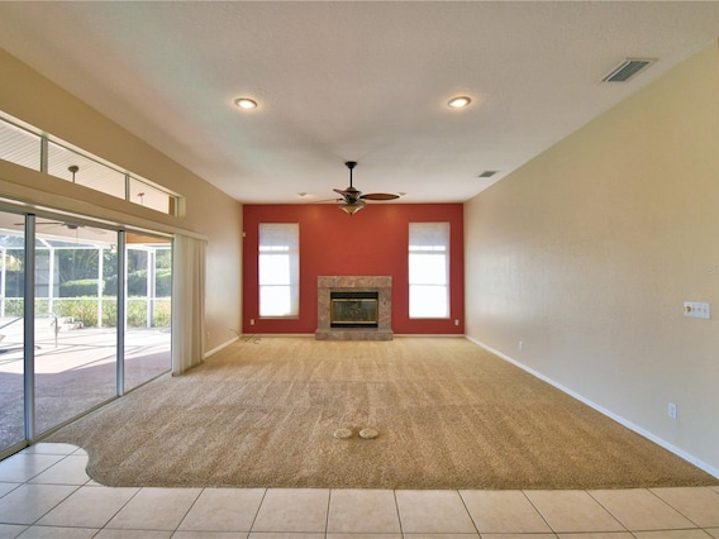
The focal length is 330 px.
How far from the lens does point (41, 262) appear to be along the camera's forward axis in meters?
2.84

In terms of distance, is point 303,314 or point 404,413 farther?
point 303,314

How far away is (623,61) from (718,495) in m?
3.02

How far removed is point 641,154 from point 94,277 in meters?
5.54

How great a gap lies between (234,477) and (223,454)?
33 cm

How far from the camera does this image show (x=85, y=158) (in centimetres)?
306

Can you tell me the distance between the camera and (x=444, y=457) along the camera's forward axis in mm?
2576

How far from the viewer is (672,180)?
2.70 meters

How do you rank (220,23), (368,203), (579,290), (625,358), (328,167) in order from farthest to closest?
(368,203)
(328,167)
(579,290)
(625,358)
(220,23)

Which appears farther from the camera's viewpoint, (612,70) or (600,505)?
(612,70)

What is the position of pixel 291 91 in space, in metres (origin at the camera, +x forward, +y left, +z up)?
(2.85, 0.59, 1.53)

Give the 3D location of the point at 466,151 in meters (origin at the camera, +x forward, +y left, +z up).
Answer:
(4.33, -1.36, 1.52)

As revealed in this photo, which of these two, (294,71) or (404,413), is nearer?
(294,71)

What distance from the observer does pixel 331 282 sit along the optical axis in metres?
7.34

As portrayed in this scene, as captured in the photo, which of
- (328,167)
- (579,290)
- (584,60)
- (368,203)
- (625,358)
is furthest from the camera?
(368,203)

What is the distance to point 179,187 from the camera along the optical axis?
4577 millimetres

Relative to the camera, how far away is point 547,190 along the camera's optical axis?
4366mm

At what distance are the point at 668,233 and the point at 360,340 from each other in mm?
5299

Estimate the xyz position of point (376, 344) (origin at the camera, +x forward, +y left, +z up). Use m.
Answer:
(6.68, -0.32, -1.51)

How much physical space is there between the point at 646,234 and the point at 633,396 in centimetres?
145

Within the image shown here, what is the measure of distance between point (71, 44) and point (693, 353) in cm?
493

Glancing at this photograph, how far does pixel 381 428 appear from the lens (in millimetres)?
3050

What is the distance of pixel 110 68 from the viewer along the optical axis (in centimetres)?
245
